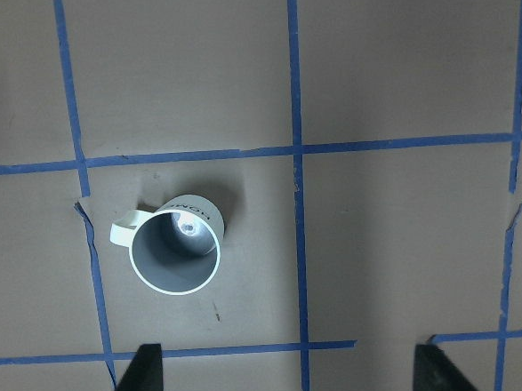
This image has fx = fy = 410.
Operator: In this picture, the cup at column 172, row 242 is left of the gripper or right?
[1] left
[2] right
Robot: 1
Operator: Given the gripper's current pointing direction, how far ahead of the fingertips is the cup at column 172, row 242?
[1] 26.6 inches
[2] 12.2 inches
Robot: 2
